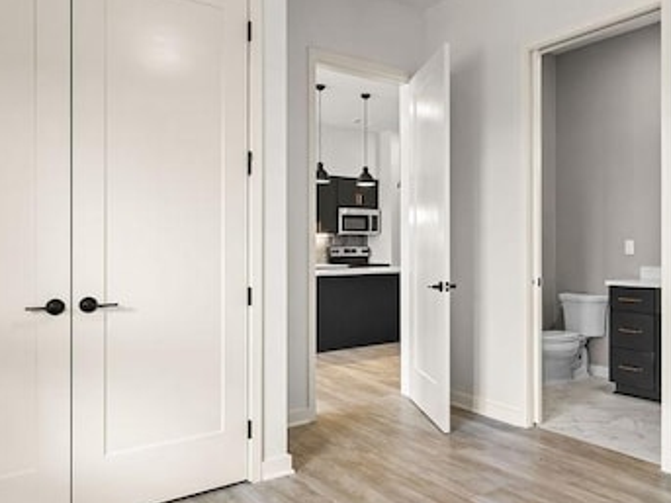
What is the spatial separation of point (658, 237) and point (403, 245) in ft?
6.85

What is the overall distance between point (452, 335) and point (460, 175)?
45.8 inches

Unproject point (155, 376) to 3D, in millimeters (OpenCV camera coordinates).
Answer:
(-765, 547, 2708)

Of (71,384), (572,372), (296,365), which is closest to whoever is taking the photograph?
(71,384)

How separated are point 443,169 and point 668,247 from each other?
4.58ft

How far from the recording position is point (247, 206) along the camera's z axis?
2.92 m

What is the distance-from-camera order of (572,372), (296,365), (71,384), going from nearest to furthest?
(71,384), (296,365), (572,372)

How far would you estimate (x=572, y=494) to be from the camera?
2.58 m

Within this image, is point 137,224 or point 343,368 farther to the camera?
point 343,368

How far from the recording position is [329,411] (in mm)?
4121

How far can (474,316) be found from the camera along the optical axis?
13.2 ft

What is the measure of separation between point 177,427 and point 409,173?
2.53 meters

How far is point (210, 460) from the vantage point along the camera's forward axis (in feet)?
9.29

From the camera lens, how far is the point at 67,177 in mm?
2517

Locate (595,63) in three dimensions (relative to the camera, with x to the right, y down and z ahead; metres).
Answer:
(2.34, -1.68, 5.02)

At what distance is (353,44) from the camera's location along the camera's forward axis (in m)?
4.07

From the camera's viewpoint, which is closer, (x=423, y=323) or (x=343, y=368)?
(x=423, y=323)

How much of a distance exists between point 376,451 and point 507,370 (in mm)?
1043

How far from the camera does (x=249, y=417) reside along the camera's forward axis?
2.94 m

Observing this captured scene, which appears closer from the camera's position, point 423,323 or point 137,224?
point 137,224

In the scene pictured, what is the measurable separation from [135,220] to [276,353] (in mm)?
915

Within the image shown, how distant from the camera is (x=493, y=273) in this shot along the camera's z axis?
3.82 meters

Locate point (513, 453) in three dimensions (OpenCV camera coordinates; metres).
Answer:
(0.99, 1.11, 3.15)
